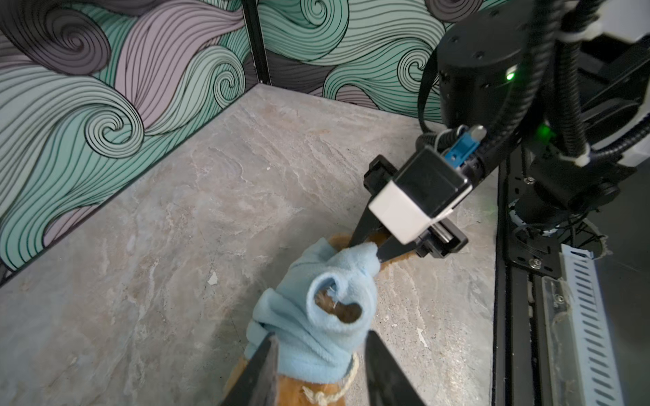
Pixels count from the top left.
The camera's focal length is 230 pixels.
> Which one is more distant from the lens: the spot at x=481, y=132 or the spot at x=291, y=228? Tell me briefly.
The spot at x=291, y=228 is farther.
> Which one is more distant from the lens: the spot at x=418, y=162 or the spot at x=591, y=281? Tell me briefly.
The spot at x=591, y=281 is farther.
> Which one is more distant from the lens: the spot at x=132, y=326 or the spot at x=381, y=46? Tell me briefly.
The spot at x=381, y=46 is farther.
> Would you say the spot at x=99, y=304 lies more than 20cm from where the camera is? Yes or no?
yes
